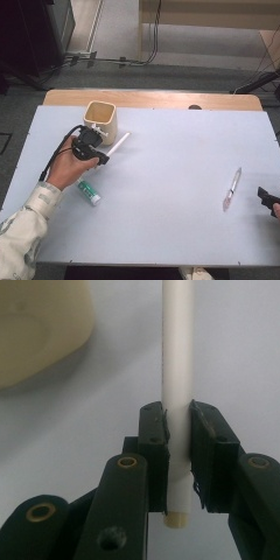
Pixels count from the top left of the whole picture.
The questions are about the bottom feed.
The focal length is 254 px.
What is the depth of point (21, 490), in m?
0.131
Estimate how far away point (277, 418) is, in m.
0.144
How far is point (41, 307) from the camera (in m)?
0.092
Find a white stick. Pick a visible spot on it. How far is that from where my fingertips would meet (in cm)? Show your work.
Where the fingertips would meet: at (173, 424), depth ≈ 11.2 cm
White stick: at (177, 350), depth ≈ 9.7 cm
Ahead = object depth − fingertip depth = 9.7 − 11.2 = -1.5 cm
Right of the fingertips ≈ 0.1 cm
Down from the fingertips ≈ -2.9 cm
Distance = √(ahead² + right² + down²) = √((-1.5)² + 0.1² + (-2.9)²) = 3.3 cm
